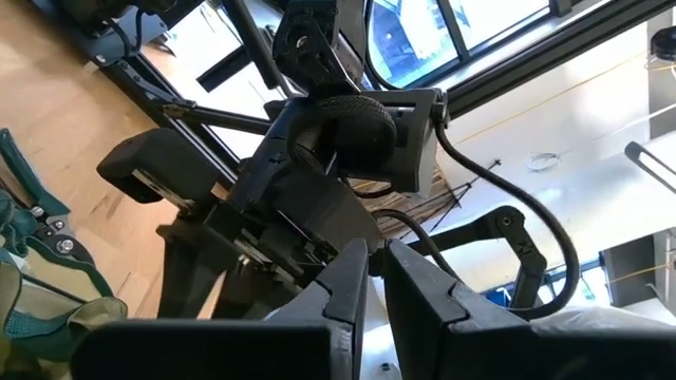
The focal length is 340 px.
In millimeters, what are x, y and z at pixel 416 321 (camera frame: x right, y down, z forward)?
(16, 27, 72)

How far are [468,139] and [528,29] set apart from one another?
1.11 meters

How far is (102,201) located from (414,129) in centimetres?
35.4

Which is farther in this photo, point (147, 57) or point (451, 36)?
point (451, 36)

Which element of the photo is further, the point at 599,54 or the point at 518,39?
the point at 518,39

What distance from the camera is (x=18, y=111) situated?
0.34m

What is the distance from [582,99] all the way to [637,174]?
75.1 cm

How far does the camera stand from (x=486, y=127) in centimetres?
295.8

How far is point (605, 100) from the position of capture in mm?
2740

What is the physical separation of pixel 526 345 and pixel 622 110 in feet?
11.84

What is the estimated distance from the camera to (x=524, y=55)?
1.485ft

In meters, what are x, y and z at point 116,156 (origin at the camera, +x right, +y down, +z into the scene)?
(-0.117, -0.019, 0.176)

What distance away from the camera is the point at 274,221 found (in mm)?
212

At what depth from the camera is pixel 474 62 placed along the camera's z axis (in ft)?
10.33

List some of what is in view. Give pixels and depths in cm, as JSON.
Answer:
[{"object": "green-handled pruner", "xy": [66, 246], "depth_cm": 31.3}]

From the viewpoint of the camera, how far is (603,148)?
286.9 cm

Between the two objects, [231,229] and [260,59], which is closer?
[231,229]

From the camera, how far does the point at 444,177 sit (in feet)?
11.44
